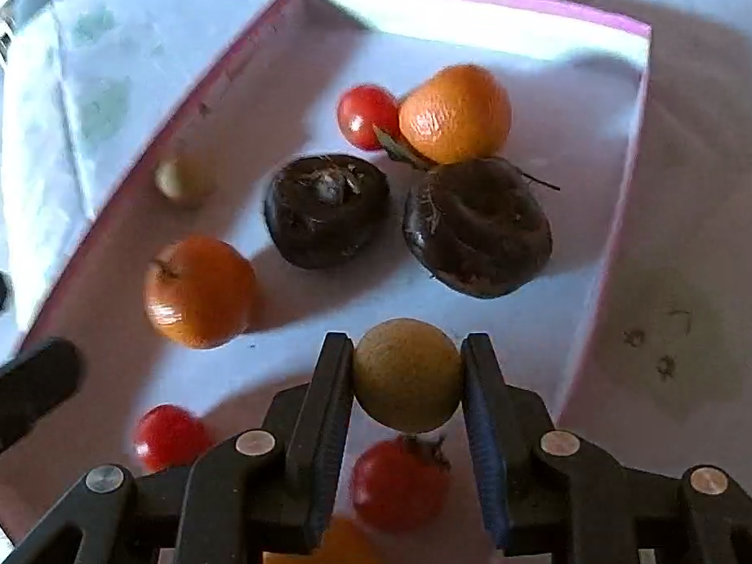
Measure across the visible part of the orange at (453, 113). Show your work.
True span: about 4.0 cm
Endpoints: (399, 124), (510, 103)
Apparent span = sqrt((510 - 399)^2 + (124 - 103)^2) = 113 px
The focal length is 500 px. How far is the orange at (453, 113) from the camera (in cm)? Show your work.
Depth = focal length * true span / apparent span = 500 * 4.0 / 113 = 17.7 cm
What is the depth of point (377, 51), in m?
0.24
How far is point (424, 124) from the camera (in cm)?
17.3
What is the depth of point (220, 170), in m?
0.22
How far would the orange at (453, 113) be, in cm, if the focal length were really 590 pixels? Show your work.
Depth = focal length * true span / apparent span = 590 * 4.0 / 113 = 20.9 cm
